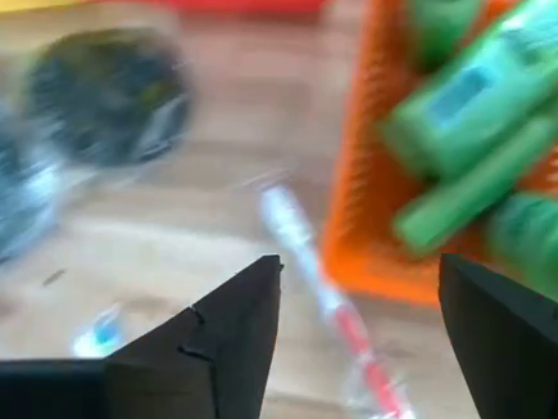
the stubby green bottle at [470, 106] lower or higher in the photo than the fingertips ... higher
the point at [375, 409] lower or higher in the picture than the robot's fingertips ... lower
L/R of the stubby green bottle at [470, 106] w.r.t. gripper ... right
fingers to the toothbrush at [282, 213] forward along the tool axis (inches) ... 4
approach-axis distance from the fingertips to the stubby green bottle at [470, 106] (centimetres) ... 7
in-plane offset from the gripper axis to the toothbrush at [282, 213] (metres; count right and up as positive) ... -0.03, -0.03
